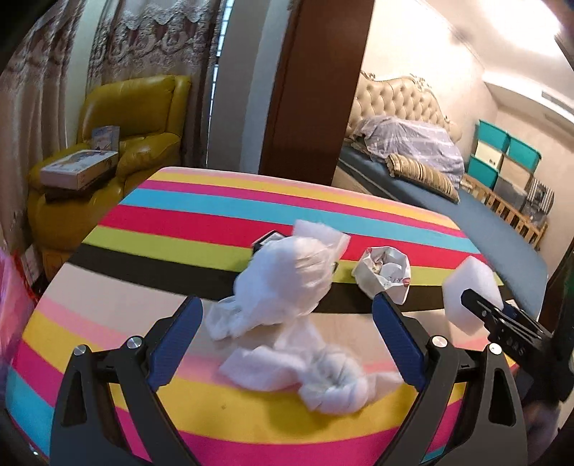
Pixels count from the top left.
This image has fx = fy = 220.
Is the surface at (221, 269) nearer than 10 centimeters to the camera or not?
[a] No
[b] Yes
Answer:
a
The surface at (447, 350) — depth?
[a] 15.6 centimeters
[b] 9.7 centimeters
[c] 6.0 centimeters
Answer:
c
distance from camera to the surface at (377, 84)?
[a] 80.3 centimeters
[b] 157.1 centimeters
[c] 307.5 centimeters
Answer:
b
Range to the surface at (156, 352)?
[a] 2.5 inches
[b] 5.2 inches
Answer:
a
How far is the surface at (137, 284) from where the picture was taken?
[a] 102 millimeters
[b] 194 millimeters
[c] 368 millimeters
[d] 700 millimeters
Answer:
b
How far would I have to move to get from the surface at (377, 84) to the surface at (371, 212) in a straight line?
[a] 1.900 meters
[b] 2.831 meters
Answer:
a
